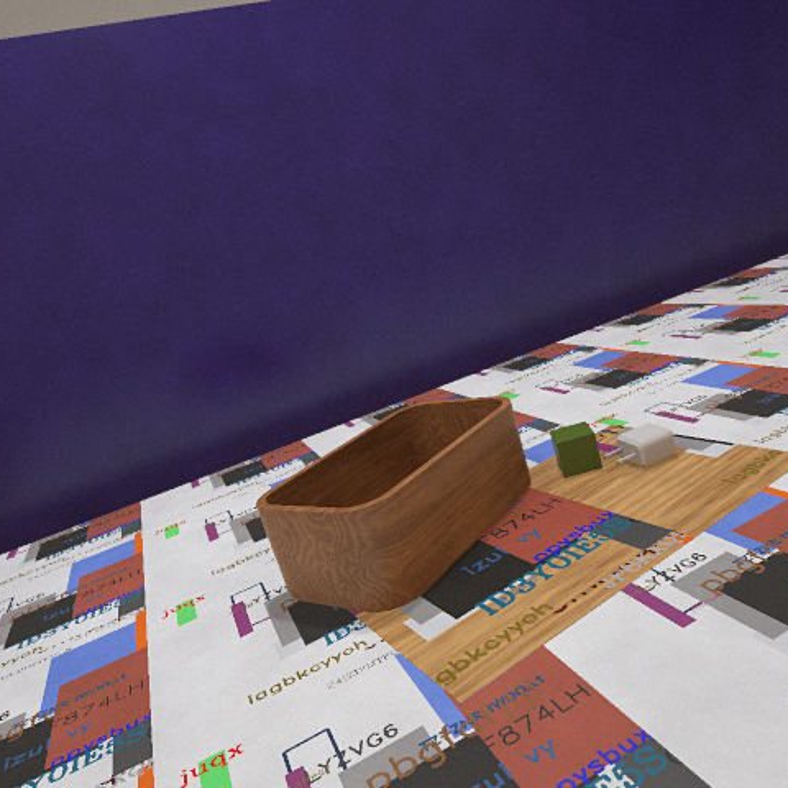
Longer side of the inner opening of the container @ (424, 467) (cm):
19.5 cm
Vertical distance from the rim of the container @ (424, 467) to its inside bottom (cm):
6.7 cm
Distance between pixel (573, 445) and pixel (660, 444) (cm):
6.9 cm
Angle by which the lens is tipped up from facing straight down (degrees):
77 degrees
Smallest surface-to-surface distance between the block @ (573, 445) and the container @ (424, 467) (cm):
2.7 cm
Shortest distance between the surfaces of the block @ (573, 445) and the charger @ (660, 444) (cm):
0.5 cm
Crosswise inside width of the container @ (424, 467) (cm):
11.2 cm
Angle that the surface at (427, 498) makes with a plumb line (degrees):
0 degrees
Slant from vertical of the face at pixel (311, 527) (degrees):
0 degrees
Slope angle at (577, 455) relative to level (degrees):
90 degrees
